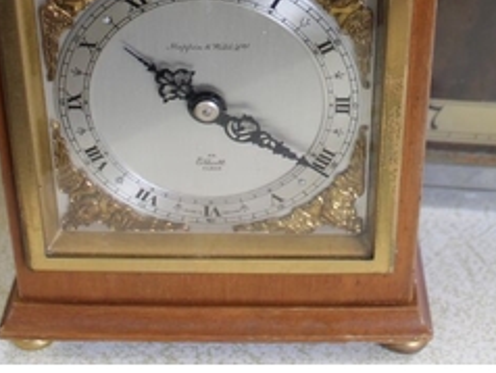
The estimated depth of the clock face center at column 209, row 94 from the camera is 0.519 m.
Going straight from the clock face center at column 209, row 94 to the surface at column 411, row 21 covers 0.063 m.
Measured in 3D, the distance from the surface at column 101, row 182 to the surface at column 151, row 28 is 0.055 m.
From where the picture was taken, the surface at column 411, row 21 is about 0.510 m away.
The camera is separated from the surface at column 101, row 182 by 0.532 m.
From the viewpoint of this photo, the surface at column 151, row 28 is 0.510 m away.
